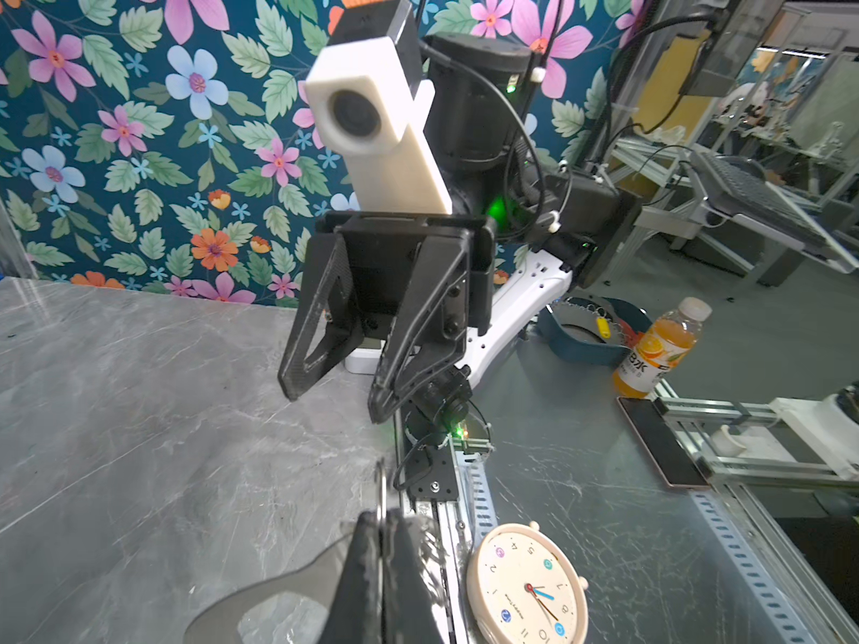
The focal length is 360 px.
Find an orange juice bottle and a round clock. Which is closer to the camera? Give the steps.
Orange juice bottle: at (674, 331), depth ≈ 60.9 cm
Round clock: at (524, 584), depth ≈ 40.6 cm
Compare the depths: 40.6 < 60.9
Closer: round clock
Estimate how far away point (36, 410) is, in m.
0.484
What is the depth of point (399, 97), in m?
0.138
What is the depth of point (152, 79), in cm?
53.4
